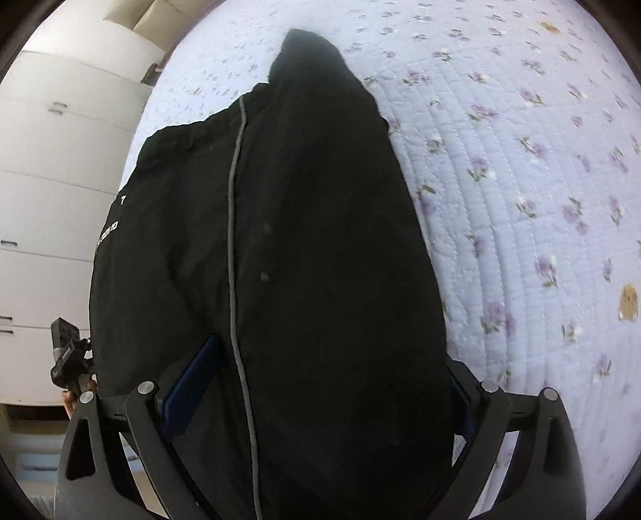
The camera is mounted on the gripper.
7.1 centimeters: is point column 508, row 252 farther than that from the camera?
A: Yes
B: No
Answer: A
24 centimeters: is point column 465, row 357 farther than that from the camera?
A: Yes
B: No
Answer: B
6 centimeters: is point column 520, row 273 farther than that from the camera?
A: Yes
B: No
Answer: A
5 centimeters: is point column 222, row 462 farther than that from the camera?
A: No
B: Yes
Answer: B
6 centimeters: is point column 181, row 311 farther than that from the camera?
A: No
B: Yes
Answer: B
80 centimeters: is point column 195, row 91 farther than that from the camera?
A: Yes
B: No
Answer: B
So how far away from us is point column 363, row 460 in this picture?
A: 7 centimeters
B: 2 centimeters
C: 5 centimeters
D: 3 centimeters
Answer: A
